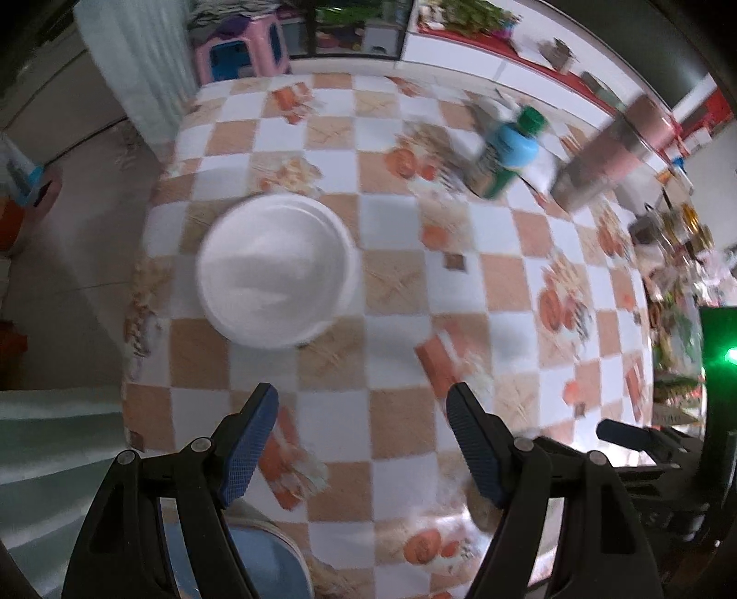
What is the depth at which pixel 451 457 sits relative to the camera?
0.763 feet

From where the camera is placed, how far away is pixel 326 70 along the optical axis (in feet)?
1.046

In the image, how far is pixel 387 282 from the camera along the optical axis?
0.261 meters

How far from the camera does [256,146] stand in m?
0.279

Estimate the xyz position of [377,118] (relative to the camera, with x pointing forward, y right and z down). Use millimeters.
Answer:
(308, 19, -255)

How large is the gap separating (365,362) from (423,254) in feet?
0.394

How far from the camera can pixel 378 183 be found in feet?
0.935

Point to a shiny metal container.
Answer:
(600, 161)

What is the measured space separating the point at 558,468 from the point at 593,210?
46.6 cm

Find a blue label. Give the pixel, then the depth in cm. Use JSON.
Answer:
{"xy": [504, 153], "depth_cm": 22.0}

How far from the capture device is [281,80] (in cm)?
31.1

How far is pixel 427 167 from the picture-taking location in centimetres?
29.7

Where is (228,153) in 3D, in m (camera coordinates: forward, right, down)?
(0.273, -0.161, -0.192)

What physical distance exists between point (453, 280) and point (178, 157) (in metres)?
0.365

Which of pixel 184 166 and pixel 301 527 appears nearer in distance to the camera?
pixel 301 527

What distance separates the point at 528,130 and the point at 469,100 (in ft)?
0.770

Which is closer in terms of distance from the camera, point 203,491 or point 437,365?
point 203,491

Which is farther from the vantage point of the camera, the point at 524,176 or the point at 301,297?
the point at 524,176

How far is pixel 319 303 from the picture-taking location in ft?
0.794
